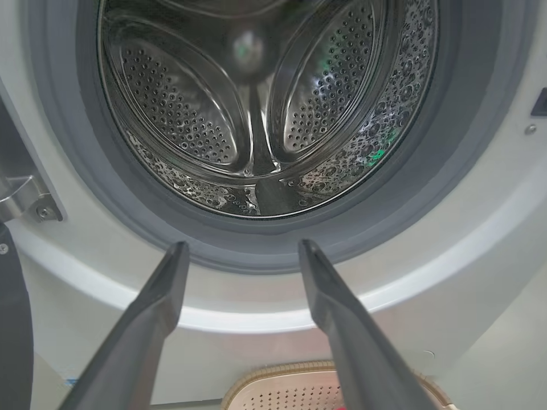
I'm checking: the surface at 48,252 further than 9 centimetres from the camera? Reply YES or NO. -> YES
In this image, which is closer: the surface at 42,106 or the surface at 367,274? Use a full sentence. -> Of the surface at 42,106 and the surface at 367,274, the lower depth value goes to the surface at 42,106.
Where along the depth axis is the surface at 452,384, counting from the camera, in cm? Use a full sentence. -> The surface at 452,384 appears at a camera distance of 48.2 centimetres.
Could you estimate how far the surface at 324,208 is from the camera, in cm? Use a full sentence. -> The surface at 324,208 appears at a camera distance of 30.2 centimetres.
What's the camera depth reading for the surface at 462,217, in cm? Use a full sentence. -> The distance from the camera to the surface at 462,217 is 27.2 centimetres.
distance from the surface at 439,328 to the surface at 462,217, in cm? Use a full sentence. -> The segment joining the surface at 439,328 and the surface at 462,217 has a length of 17.6 centimetres.
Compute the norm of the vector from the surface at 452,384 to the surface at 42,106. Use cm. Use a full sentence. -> The actual distance between the surface at 452,384 and the surface at 42,106 is close to 65.0 centimetres.
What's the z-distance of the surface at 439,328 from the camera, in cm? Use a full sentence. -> The camera sees the surface at 439,328 at a depth of 36.9 centimetres.
